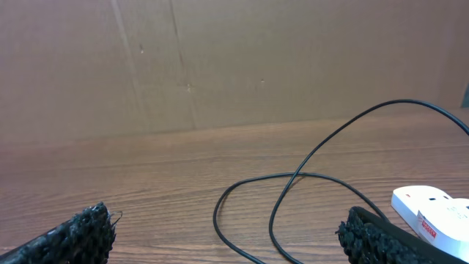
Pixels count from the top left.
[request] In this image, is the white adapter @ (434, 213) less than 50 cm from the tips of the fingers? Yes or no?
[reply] yes
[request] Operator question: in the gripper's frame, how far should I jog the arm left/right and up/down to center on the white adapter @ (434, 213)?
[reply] 21.1 cm right / 11.0 cm down
